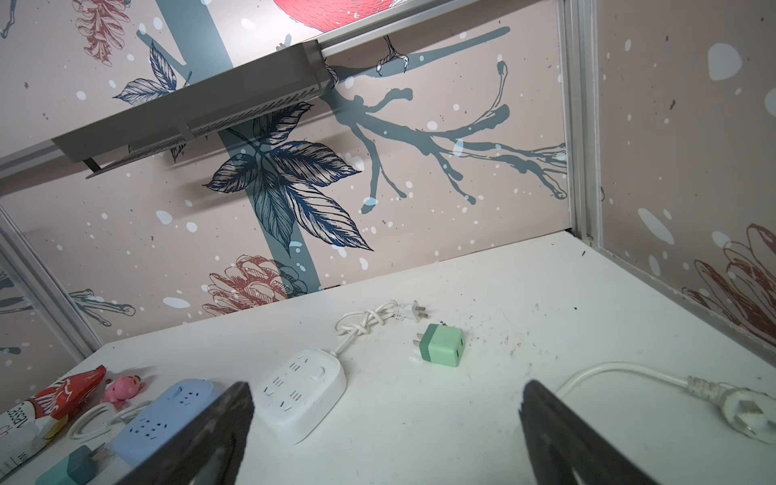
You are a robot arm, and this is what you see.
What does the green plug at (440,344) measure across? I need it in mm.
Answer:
52 millimeters
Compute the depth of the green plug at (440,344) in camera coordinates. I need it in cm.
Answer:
32.8 centimeters
